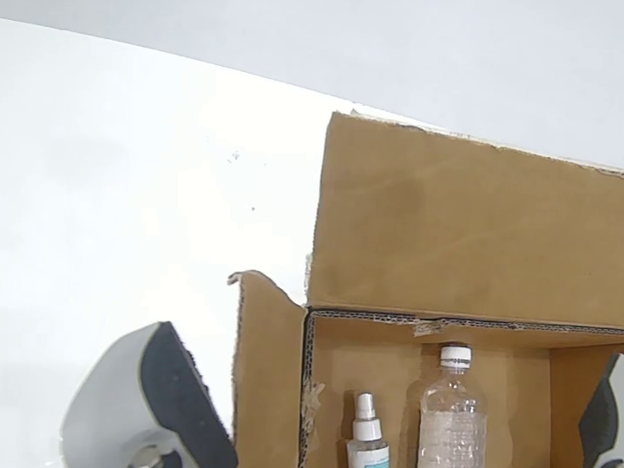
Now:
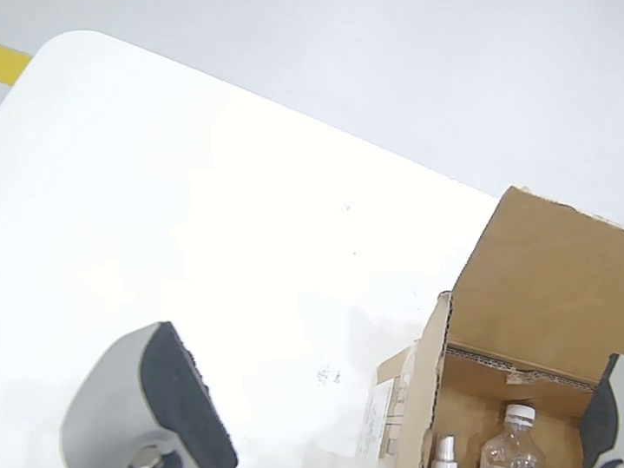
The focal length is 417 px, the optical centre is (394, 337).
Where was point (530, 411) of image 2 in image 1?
[466, 352]
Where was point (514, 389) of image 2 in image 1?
[430, 337]
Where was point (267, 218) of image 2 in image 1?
[140, 184]
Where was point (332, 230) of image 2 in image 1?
[219, 185]
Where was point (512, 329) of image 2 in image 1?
[399, 279]
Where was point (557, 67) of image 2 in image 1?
out of view
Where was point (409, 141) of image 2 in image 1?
[330, 61]
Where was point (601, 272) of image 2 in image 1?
[480, 200]
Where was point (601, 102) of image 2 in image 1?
out of view
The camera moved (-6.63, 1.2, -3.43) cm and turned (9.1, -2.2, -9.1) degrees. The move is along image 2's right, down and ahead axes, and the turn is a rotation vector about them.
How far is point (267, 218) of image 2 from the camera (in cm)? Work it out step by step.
Match in image 1: (140, 184)
Lens distortion: too large to triangulate
Depth ≈ 44.1 cm
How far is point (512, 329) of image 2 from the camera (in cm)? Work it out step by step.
Match in image 1: (399, 279)
Lens distortion: small
Corrected for the turn = (399, 279) rotated by (-9.1, 2.2, 9.1) degrees = (419, 348)
Disparity in x = 419 - 512 = -93 px
Pixels from centre = 419 - 394 = 25 px
Depth = (focal length × move right - pixels from centre × move ahead) / disparity = (417 × (-6.63) - 25 × (-3.43)) / (-93) = (-2764.71 - (-85.75)) / (-93) = -2678.96 / (-93) = 28.8 cm
